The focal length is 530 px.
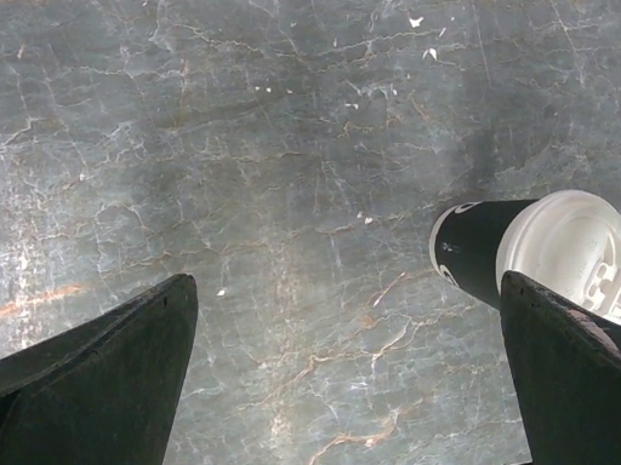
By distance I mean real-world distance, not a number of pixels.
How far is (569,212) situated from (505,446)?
0.25m

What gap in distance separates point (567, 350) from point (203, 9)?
292 millimetres

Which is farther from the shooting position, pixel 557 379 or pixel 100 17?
pixel 100 17

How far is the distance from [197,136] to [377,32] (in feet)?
0.47

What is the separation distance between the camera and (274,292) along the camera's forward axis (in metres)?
0.35

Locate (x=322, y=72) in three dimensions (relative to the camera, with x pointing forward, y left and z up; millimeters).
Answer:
(344, -8, 106)

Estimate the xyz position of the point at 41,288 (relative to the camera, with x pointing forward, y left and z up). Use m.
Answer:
(0.309, 0.151, -0.032)

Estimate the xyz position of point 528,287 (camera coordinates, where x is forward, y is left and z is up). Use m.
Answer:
(0.126, -0.054, -0.014)

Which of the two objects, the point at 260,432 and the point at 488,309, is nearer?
the point at 260,432

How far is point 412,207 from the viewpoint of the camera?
1.238ft

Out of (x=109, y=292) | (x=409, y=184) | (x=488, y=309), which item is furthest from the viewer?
(x=488, y=309)

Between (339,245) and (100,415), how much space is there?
274mm

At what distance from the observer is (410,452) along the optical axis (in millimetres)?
402

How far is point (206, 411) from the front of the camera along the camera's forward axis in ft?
1.14

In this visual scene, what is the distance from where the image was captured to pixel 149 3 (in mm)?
307

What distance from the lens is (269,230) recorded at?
34.6 centimetres

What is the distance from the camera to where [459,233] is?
345 millimetres

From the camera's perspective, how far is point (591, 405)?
3.52 inches

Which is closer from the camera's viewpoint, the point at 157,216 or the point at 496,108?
the point at 157,216

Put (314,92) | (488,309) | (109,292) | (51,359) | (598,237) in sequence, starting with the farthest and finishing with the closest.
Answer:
1. (488,309)
2. (314,92)
3. (109,292)
4. (598,237)
5. (51,359)

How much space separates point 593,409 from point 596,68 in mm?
414

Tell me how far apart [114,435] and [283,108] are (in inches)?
10.46

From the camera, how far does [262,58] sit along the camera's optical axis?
331mm
